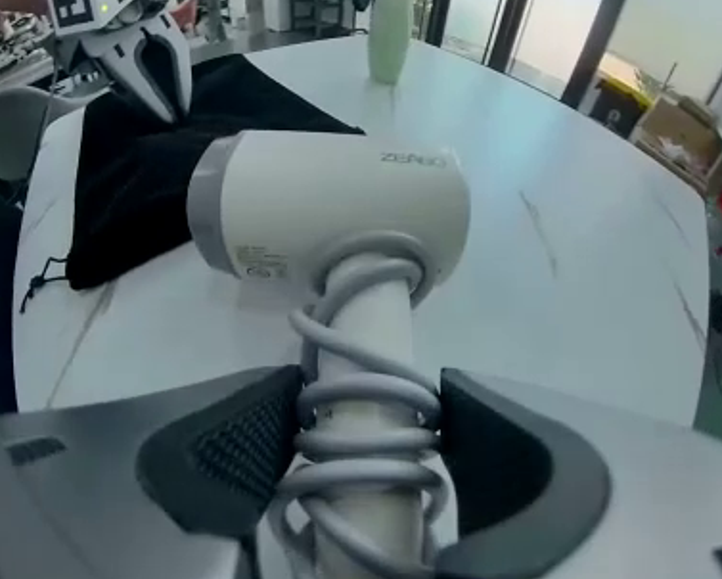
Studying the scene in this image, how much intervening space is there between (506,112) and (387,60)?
177mm

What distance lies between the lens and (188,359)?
0.144 m

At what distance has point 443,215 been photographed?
105mm

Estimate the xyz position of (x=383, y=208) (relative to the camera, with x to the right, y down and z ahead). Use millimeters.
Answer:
(8, -30, 103)

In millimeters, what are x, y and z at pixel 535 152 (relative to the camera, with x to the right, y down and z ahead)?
(196, -146, 266)

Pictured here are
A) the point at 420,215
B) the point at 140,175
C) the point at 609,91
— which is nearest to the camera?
the point at 420,215

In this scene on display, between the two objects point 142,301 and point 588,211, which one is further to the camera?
point 588,211

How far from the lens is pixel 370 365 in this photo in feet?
0.289

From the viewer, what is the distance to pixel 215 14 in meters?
2.722

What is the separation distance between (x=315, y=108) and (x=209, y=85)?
16.4cm

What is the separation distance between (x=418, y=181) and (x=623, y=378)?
0.601ft

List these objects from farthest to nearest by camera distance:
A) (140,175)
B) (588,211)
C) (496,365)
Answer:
1. (588,211)
2. (140,175)
3. (496,365)

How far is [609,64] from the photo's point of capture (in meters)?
1.350

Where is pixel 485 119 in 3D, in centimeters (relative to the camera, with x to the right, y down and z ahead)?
(15.4, -20.3, 29.4)

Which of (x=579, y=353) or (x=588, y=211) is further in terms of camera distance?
(x=588, y=211)

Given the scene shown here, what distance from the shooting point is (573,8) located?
124.2 cm

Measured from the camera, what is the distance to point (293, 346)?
0.152 m

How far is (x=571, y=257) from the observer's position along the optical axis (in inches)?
7.61

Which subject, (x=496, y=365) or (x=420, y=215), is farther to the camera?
(x=496, y=365)

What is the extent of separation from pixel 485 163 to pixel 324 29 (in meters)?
3.914

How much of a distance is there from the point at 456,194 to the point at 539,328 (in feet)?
0.371

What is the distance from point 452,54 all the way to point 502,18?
97.33 inches

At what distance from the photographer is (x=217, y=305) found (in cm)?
16.0
